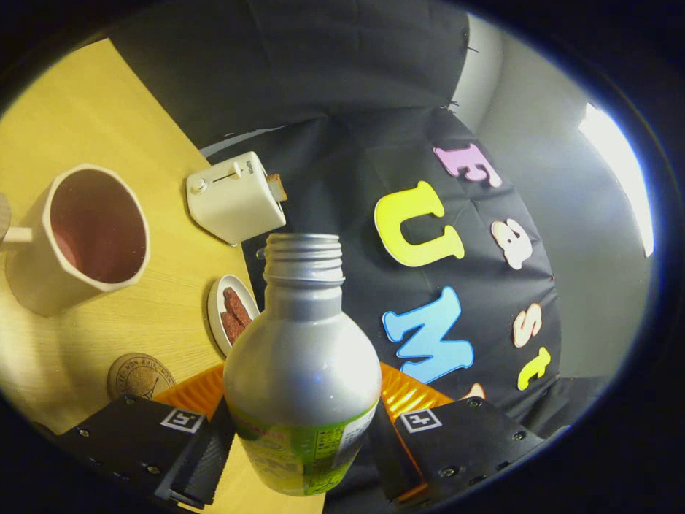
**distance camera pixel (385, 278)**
Depth: 70 cm.

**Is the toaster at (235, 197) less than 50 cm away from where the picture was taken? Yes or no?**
Yes.

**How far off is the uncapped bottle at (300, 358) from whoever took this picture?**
I'd say 7 cm.

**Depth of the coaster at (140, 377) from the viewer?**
Roughly 11 cm.

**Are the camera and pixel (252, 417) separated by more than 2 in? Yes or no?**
Yes.

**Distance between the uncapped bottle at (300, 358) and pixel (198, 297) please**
Best guess: 27 cm.

